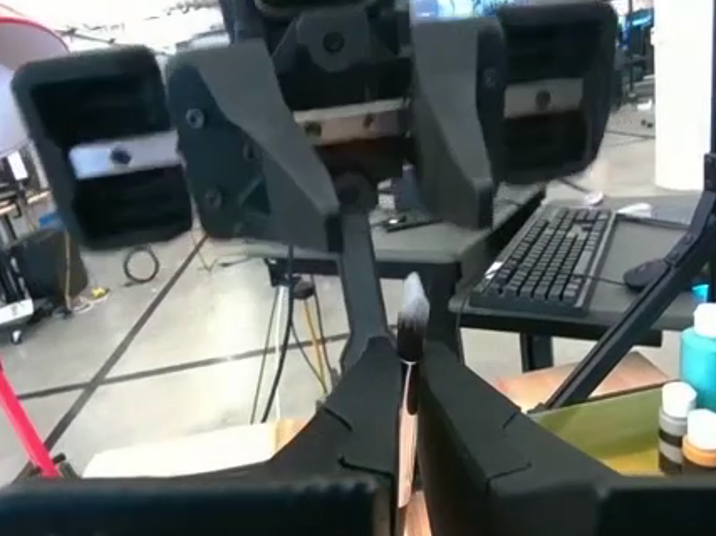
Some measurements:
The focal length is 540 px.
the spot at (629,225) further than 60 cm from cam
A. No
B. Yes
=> B
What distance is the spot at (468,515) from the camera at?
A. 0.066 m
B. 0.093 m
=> A
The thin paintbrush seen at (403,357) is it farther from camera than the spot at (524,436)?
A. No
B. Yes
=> B
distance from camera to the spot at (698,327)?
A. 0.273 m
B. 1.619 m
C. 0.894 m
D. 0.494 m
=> D
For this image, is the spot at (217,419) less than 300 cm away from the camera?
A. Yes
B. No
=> A
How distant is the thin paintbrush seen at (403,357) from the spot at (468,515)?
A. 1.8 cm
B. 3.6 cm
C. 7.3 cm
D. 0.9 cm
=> B
